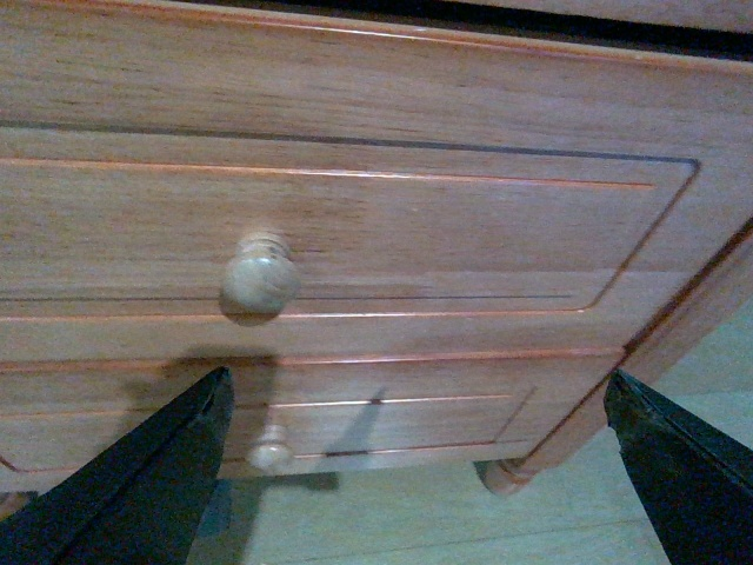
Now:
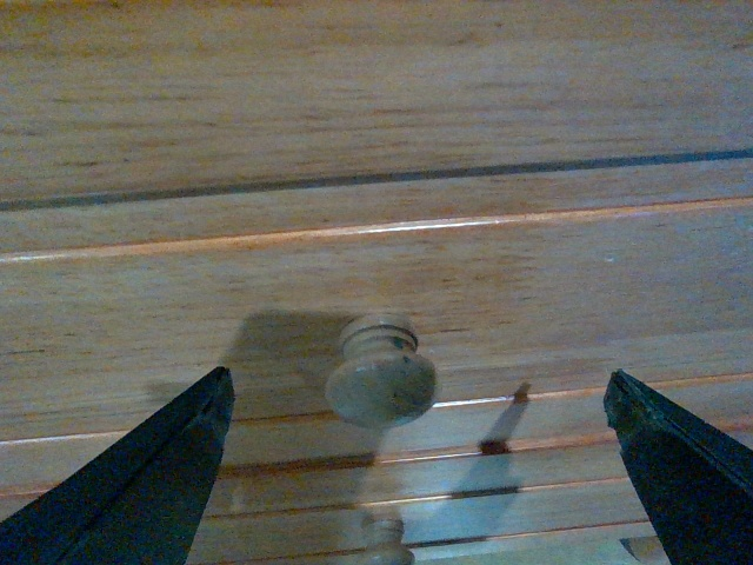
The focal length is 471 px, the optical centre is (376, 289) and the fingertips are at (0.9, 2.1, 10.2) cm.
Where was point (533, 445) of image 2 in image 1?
[386, 358]
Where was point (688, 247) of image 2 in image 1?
[464, 206]
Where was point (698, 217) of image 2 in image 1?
[465, 186]
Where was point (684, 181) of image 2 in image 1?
[452, 161]
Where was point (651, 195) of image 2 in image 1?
[434, 168]
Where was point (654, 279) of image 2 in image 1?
[446, 227]
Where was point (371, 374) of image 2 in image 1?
[249, 264]
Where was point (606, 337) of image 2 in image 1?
[422, 268]
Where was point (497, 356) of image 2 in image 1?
[347, 275]
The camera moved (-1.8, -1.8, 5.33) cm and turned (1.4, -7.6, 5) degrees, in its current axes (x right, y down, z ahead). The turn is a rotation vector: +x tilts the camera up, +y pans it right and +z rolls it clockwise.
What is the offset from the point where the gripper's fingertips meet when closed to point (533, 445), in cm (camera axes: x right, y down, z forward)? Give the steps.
Match in image 1: (386, 358)
Lens distortion: small
Without the rotation = (386, 358) rotated by (-1.4, 7.6, -5) degrees = (456, 367)
Disparity in y = 367 - 445 = -78 px
Pixels from centre = 367 - 289 = 78 px
Depth = (focal length * move down - pixels from centre * move ahead) / disparity = (471 * (-1.8) - 78 * 5.33) / (-78) = (-847.8 - 415.74) / (-78) = -1263.54 / (-78) = 16.2 cm
Right of the camera = (x - centre x) * depth / focal length = (533 - 376) * 16.2 / 471 = 5.4 cm
Down from the camera = (y - centre y) * depth / focal length = (445 - 289) * 16.2 / 471 = 5.4 cm
Offset = (right, down, depth) - fingertips = (5.4, 5.4, 16.2) - (0.9, 2.1, 10.2) = (4.5, 3.3, 6.0) cm
Between the fingers? no
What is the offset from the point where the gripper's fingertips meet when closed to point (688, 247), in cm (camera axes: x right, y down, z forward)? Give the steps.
Match in image 1: (464, 206)
Lens distortion: small
Without the rotation = (464, 206) rotated by (-1.4, 7.6, -5) degrees = (523, 205)
Disparity in x = 523 - 688 = -165 px
Pixels from centre = 523 - 376 = 147 px
Depth = (focal length * move right - pixels from centre * move ahead) / disparity = (471 * (-1.8) - 147 * 5.33) / (-165) = (-847.8 - 783.51) / (-165) = -1631.31 / (-165) = 9.9 cm
Right of the camera = (x - centre x) * depth / focal length = (688 - 376) * 9.9 / 471 = 6.6 cm
Down from the camera = (y - centre y) * depth / focal length = (247 - 289) * 9.9 / 471 = -0.9 cm
Offset = (right, down, depth) - fingertips = (6.6, -0.9, 9.9) - (0.9, 2.1, 10.2) = (5.7, -3.0, -0.3) cm
Between the fingers? no
